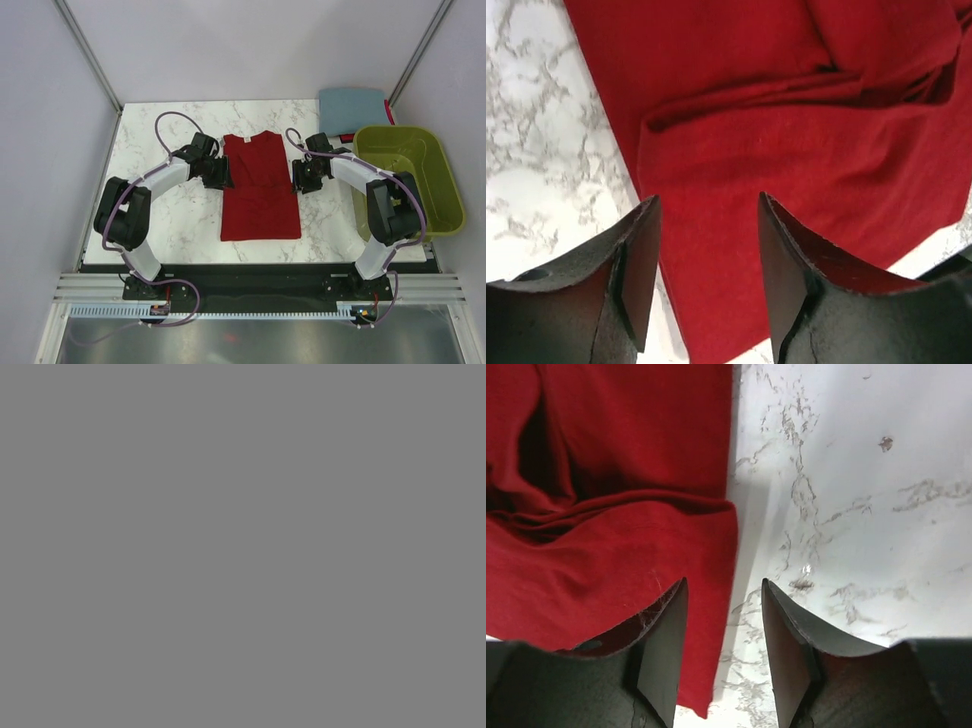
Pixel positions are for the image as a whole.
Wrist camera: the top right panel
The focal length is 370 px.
- fingertip-to-marble at x=497, y=118 distance (inches): 4
